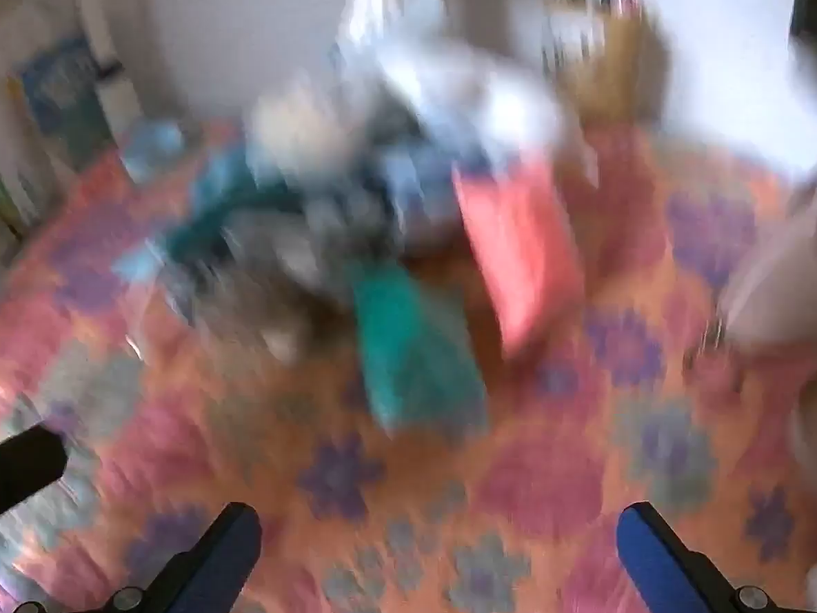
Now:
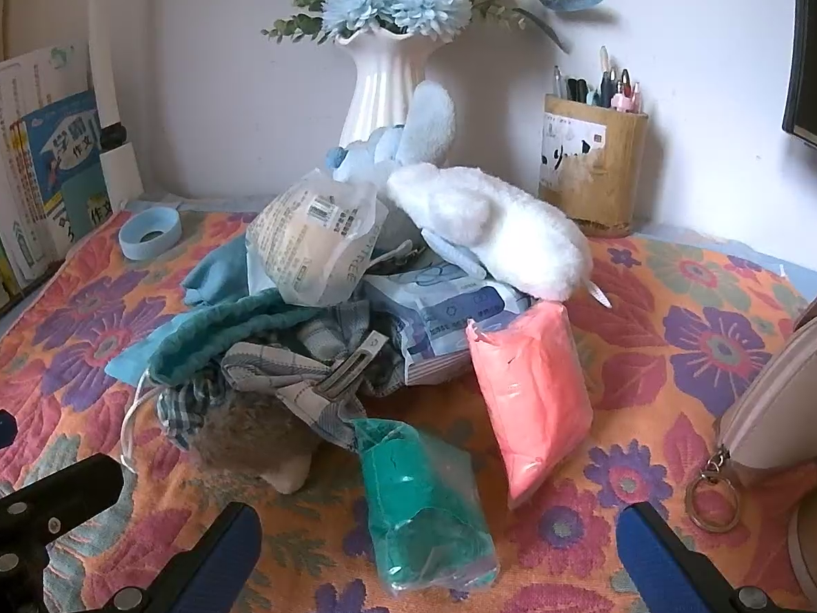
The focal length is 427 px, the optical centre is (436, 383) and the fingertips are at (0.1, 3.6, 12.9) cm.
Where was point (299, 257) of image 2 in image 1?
[298, 138]
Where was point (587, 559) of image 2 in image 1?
[582, 411]
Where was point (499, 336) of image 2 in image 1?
[486, 190]
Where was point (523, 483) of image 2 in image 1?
[516, 334]
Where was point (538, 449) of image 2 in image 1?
[530, 302]
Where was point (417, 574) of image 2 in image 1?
[413, 427]
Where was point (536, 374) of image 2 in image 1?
[524, 227]
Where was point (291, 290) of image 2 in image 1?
[292, 168]
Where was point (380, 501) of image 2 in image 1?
[378, 362]
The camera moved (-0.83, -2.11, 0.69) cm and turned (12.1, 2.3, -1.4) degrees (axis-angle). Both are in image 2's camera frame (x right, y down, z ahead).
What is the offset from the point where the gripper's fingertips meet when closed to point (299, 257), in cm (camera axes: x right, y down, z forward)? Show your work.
Same point in image 1: (298, 138)
Lens distortion: too large to triangulate
Estimated depth: about 16.2 cm
Right of the camera: about -5.5 cm
Down from the camera: about -5.1 cm
Offset = (right, down, depth) - fingertips = (-5.5, -5.1, 16.2) - (0.1, 3.6, 12.9) = (-5.6, -8.7, 3.3) cm
Between the fingers? no
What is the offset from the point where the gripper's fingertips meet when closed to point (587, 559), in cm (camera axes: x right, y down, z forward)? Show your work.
Same point in image 1: (582, 411)
Lens distortion: too large to triangulate
Estimated depth: about 14.0 cm
Right of the camera: about 5.5 cm
Down from the camera: about 6.4 cm
Offset = (right, down, depth) - fingertips = (5.5, 6.4, 14.0) - (0.1, 3.6, 12.9) = (5.4, 2.8, 1.1) cm
Between the fingers? no
